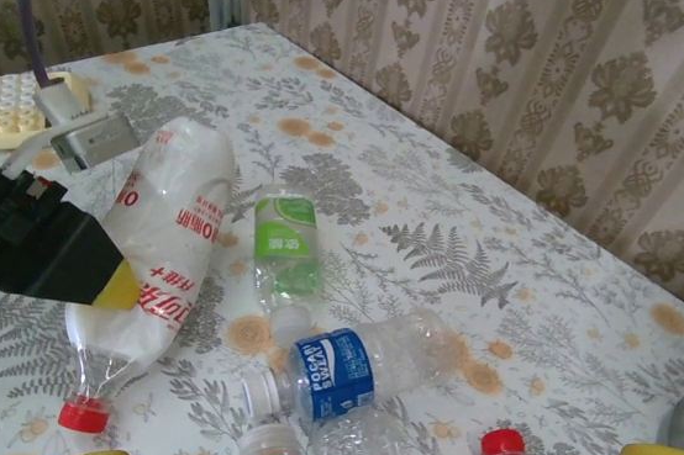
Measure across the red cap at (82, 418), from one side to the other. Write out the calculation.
Physical size ≈ 2.2 cm
Edges: (80, 432), (87, 398)
Size in pixels = √((87 − 80)² + (432 − 398)²) = 35 px
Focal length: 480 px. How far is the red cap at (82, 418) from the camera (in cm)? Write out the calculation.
Depth = focal length × physical size / size in pixels = 480 × 2.2 / 35 = 30.2 cm
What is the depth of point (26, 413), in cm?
34.6
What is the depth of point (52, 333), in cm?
38.9
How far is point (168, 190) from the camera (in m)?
0.35
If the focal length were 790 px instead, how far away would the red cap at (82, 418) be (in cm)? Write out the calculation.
Depth = focal length × physical size / size in pixels = 790 × 2.2 / 35 = 49.7 cm
